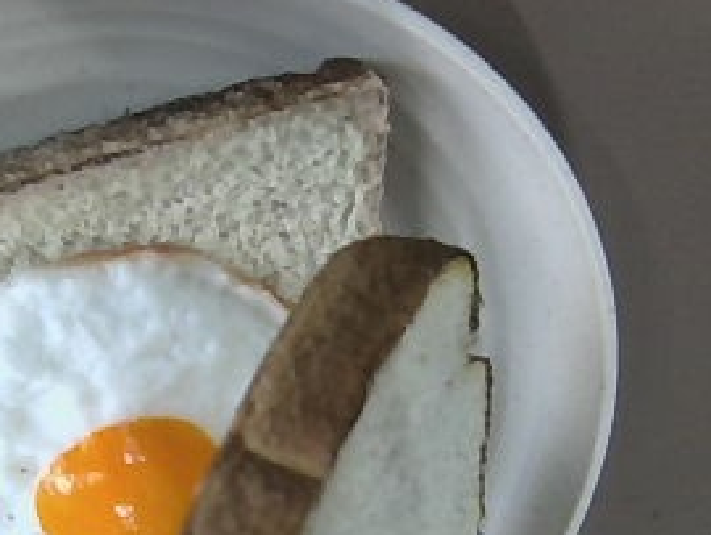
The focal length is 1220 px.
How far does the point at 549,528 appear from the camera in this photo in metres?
0.265

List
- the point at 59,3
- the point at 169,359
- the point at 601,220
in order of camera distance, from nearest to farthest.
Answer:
the point at 59,3 < the point at 169,359 < the point at 601,220

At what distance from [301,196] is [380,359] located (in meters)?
0.061

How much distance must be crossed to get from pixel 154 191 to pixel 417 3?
62mm

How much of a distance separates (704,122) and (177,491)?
5.16 inches

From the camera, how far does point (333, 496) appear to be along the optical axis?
15.6cm

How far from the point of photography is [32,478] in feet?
0.705

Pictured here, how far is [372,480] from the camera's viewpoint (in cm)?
16.6

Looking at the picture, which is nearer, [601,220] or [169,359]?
[169,359]

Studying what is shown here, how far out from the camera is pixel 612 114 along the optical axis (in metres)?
0.258

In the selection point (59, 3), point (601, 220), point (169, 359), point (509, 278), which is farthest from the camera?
point (601, 220)

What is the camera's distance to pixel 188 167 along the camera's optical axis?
8.25 inches

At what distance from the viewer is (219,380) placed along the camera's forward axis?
0.221 metres

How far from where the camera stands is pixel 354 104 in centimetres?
21.4

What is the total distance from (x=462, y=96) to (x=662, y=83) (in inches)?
2.29

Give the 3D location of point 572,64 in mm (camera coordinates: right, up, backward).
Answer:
(41, 38, -251)

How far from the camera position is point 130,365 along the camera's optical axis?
0.699ft

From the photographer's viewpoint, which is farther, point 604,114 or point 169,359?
point 604,114

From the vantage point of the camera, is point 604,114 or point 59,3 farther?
point 604,114

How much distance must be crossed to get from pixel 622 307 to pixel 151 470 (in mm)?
115

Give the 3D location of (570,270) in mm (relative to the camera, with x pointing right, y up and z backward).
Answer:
(40, -1, -240)

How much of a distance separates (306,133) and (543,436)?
0.088 meters

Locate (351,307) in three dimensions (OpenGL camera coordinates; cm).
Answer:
(-0.1, -0.5, -17.1)
